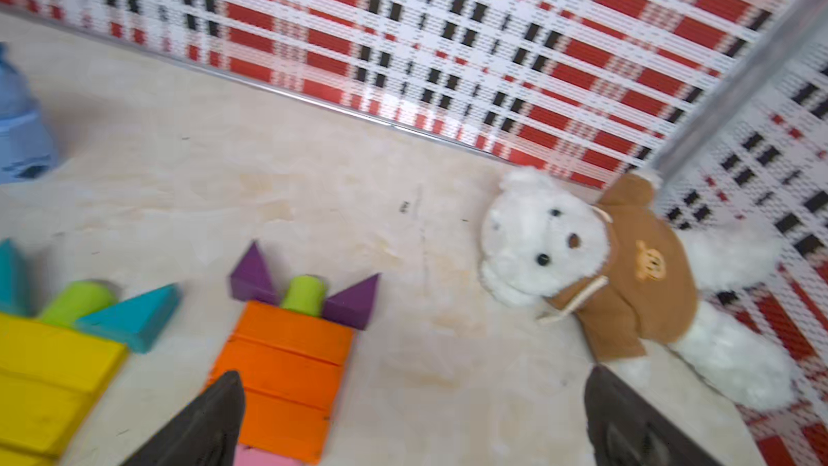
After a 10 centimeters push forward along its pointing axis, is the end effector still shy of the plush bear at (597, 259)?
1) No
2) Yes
2
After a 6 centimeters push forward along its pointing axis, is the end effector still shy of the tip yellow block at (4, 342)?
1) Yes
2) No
1
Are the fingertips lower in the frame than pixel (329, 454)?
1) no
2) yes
1
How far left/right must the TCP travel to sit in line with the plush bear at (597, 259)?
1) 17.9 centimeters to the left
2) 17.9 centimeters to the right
2
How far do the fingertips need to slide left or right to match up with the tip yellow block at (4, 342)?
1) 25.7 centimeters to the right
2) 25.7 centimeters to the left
2
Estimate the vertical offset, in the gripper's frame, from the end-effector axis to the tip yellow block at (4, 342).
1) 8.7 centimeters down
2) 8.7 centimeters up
1
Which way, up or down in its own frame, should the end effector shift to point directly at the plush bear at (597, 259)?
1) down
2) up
1
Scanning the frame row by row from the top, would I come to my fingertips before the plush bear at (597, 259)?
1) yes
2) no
2
